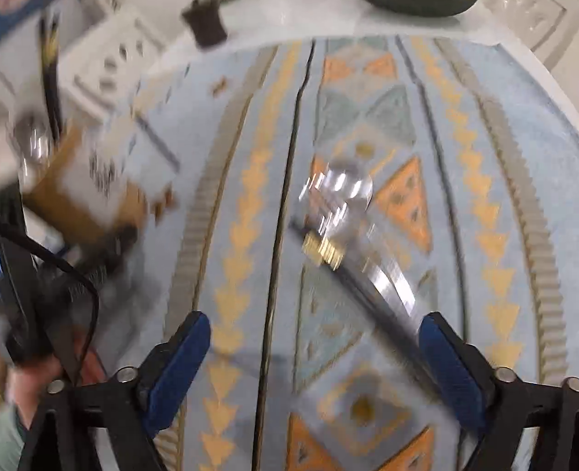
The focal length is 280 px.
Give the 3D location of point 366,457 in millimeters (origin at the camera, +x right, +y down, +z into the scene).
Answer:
(43, 134, 127)

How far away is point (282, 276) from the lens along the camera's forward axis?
194 mm

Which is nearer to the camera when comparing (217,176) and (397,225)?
(397,225)

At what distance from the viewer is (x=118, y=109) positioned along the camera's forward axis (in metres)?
0.407

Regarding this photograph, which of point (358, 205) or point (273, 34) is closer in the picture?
point (358, 205)

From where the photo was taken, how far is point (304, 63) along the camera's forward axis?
12.77 inches

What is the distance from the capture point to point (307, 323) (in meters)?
0.175

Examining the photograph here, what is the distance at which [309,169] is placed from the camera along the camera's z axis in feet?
0.752

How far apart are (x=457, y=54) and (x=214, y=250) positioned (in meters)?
0.392

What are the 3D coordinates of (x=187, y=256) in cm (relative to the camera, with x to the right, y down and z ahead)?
(-8.3, 1.7, 22.0)

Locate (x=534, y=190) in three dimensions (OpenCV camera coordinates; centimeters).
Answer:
(20.2, -3.8, 16.7)

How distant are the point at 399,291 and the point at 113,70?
2.403ft

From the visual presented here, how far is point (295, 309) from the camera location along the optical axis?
0.596ft

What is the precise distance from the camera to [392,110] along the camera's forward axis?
0.236 meters

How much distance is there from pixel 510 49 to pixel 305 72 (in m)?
0.354

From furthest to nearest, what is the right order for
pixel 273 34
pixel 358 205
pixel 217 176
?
1. pixel 273 34
2. pixel 217 176
3. pixel 358 205

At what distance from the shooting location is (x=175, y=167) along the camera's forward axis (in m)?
0.274

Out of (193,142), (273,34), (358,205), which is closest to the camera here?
(358,205)

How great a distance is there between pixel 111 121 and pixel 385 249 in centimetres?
47.0

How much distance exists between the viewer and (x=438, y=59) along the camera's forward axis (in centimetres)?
27.7

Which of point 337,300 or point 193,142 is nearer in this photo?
point 337,300

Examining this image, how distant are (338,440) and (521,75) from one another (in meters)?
0.444

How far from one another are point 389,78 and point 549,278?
0.852 ft
